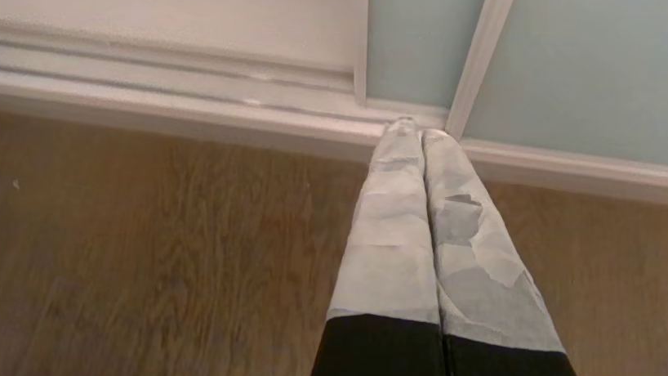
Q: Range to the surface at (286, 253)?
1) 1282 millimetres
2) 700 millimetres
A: 2
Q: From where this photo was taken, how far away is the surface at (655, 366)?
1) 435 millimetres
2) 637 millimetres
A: 2
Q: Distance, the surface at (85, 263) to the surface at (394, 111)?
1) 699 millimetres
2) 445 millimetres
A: 2
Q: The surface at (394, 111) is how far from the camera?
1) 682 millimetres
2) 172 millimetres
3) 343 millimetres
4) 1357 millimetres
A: 1
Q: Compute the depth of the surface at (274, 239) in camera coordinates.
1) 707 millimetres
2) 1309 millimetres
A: 1
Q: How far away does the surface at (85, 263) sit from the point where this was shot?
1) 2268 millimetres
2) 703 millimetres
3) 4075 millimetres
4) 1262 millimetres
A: 2
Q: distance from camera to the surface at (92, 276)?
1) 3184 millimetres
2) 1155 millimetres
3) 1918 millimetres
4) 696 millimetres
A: 4
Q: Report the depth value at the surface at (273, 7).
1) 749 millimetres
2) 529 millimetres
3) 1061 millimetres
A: 1
